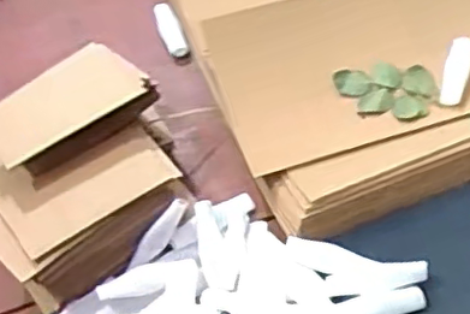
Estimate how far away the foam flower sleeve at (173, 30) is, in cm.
88.6
